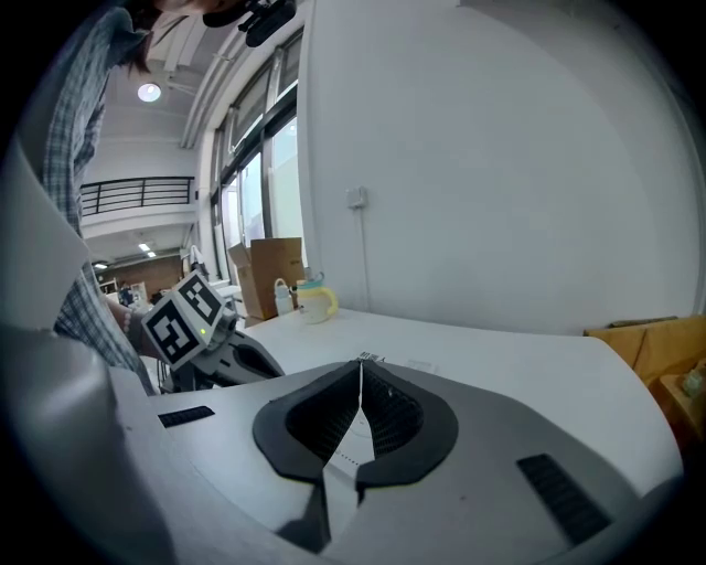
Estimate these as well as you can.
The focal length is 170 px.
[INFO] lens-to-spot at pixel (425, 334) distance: 45.7 cm
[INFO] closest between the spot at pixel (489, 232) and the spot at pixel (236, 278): The spot at pixel (489, 232)
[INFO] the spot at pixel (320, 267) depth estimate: 90.9 cm
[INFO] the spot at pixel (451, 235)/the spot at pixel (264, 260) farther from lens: The spot at pixel (264, 260)
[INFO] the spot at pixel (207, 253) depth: 297.9 cm
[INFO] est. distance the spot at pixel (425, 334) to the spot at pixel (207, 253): 443.7 cm
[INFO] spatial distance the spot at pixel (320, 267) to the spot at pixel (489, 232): 79.1 cm
